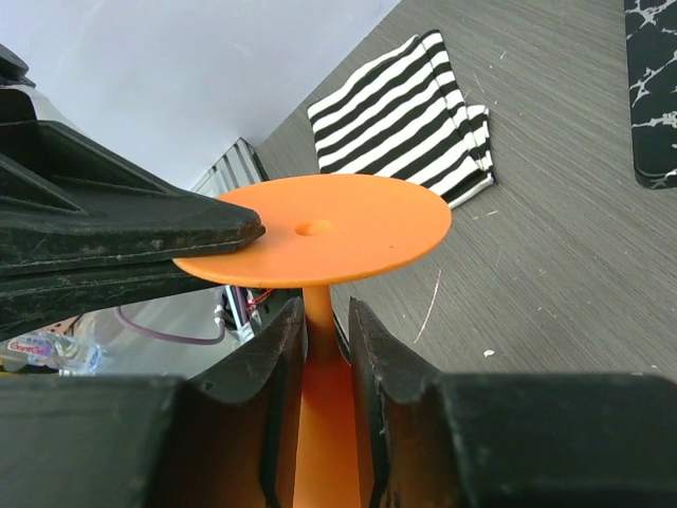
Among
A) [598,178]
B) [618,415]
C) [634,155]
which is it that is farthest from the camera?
[598,178]

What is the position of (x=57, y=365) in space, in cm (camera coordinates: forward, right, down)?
(70.3, -47.0, 18.3)

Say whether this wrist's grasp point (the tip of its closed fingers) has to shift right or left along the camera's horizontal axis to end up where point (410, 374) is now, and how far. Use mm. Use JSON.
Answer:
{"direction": "right", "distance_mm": 17}

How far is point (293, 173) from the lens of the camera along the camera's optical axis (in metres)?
0.623

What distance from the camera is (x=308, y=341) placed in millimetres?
122

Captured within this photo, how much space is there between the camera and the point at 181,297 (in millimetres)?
674

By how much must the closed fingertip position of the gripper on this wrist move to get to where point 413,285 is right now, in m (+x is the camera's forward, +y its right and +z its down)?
(0.281, 0.085, 0.010)

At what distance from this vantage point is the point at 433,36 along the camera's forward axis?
545 millimetres

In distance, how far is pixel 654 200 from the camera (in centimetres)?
32.9

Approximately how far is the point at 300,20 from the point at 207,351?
20.63 inches

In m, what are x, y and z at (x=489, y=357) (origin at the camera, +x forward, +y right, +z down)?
(0.359, 0.136, 0.085)

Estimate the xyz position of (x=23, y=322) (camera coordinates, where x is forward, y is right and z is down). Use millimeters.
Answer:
(90, -68, 14)

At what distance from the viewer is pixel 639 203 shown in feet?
1.097

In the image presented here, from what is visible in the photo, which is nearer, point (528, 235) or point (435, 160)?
point (528, 235)

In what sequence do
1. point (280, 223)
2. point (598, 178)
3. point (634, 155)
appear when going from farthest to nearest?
point (598, 178)
point (634, 155)
point (280, 223)

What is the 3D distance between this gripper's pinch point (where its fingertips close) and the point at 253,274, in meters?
0.062

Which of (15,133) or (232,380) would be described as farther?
(15,133)

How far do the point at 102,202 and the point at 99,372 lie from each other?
0.763 metres

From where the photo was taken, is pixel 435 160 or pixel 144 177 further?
pixel 435 160

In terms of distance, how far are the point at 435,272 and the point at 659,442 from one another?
0.398 meters

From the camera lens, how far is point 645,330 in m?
0.301

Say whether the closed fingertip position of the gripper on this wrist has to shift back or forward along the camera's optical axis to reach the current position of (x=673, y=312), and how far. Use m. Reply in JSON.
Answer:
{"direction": "forward", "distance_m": 0.146}

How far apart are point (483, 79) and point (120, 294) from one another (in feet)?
1.617

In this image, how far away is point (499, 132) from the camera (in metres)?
0.437

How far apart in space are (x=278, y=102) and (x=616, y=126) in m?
0.527

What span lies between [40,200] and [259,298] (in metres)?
0.454

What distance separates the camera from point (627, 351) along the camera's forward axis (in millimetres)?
302
